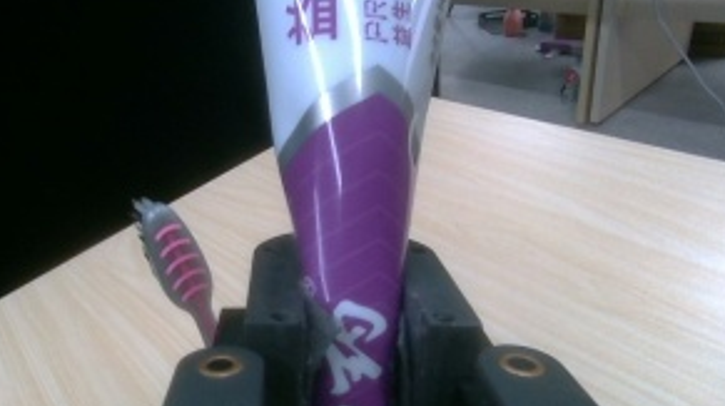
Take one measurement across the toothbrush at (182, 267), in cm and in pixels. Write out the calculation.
True span ~ 1.4 cm
Endpoints: (158, 280), (202, 257)
Span in pixels = sqrt((202 - 158)**2 + (280 - 257)**2) = 50 px
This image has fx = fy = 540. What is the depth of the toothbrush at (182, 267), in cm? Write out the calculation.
Depth = focal length * true span / span in pixels = 540 * 1.4 / 50 = 15.1 cm
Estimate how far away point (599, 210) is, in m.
0.378
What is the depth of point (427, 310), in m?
0.075
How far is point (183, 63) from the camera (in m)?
0.524
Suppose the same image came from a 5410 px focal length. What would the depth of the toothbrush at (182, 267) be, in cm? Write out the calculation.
Depth = focal length * true span / span in pixels = 5410 * 1.4 / 50 = 151.5 cm
